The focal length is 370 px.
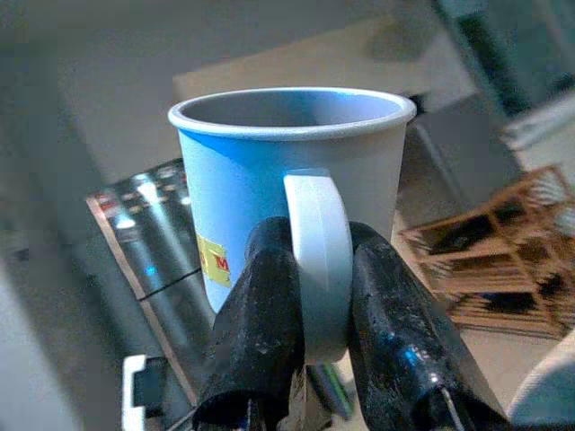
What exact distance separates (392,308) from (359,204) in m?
0.054

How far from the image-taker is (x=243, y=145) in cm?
9.7

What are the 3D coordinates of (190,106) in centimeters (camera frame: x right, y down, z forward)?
(-3.6, -4.0, 13.6)

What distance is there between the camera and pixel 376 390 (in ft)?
0.204

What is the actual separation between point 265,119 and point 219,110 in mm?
23

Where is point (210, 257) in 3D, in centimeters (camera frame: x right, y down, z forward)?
(-2.8, 1.6, 13.2)

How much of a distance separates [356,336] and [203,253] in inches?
3.08

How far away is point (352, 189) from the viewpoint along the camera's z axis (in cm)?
10.8

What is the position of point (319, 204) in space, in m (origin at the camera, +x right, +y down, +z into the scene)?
(0.007, -0.002, 0.082)

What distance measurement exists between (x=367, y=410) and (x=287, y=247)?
3.4 cm

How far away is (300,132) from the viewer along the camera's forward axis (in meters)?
0.093

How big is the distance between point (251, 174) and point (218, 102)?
0.217ft

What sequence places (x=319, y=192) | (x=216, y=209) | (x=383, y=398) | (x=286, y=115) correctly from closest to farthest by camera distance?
(x=383, y=398), (x=319, y=192), (x=216, y=209), (x=286, y=115)

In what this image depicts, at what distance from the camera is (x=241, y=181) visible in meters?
0.103

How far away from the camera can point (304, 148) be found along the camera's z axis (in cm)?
9.6

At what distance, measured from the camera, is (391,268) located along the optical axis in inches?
2.82

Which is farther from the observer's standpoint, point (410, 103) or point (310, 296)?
point (410, 103)

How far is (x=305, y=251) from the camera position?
75 mm

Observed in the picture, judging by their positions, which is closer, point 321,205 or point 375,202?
point 321,205

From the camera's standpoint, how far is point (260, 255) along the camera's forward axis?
0.239 ft

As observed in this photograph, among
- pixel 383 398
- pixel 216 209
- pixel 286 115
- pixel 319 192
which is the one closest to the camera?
pixel 383 398

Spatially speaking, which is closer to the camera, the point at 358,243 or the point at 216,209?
the point at 358,243
